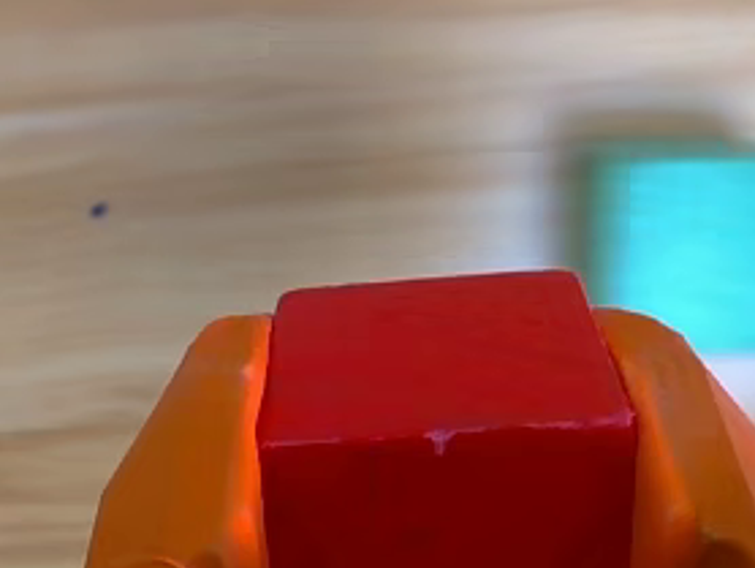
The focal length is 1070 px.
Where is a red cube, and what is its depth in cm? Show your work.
Pixel: (444, 444)
Opposite edges: (262, 460), (640, 447)
Apparent span = √((640 − 262)² + (460 − 447)²) = 378 px
Real span ≈ 4.0 cm
Distance from the camera = focal length × real span / apparent span = 1070 × 4.0 / 378 = 11.3 cm
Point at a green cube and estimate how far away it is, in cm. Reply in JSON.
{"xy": [696, 251], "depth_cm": 21.3}
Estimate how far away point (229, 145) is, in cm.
25.1
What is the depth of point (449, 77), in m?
0.246
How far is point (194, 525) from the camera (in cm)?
10.1
